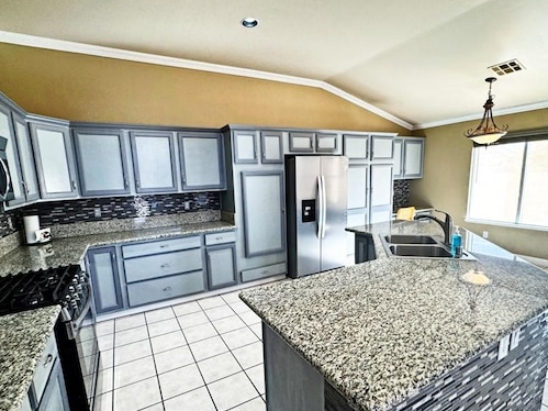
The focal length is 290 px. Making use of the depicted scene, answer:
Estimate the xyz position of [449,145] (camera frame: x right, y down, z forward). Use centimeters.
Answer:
(313, -104, 522)

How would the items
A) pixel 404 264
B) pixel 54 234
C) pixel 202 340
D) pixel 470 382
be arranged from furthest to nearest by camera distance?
pixel 54 234
pixel 202 340
pixel 404 264
pixel 470 382

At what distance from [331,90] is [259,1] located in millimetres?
2433

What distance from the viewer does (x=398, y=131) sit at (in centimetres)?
563

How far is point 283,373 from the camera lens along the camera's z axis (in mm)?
1289

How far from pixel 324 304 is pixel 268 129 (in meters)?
2.79

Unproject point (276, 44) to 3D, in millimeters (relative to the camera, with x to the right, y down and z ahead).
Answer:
(25, -1753, 3297)

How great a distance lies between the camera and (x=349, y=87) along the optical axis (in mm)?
4636

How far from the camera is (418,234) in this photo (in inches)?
102

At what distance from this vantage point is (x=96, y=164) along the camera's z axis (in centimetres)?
301

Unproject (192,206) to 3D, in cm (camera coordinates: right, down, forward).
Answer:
(-107, 2, 378)

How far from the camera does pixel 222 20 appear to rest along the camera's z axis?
9.14 ft

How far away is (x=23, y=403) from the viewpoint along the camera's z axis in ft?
2.84

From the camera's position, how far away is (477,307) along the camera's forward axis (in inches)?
47.0

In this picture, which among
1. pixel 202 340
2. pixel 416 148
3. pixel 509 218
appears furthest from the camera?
pixel 416 148

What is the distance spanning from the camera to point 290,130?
3.82 m

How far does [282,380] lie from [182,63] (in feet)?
11.9

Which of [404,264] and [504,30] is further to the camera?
[504,30]

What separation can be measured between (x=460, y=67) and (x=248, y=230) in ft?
10.4

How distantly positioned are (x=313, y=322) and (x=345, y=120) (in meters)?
4.40

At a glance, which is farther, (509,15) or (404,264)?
(509,15)

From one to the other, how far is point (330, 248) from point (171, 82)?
9.69ft

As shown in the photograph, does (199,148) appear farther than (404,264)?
Yes
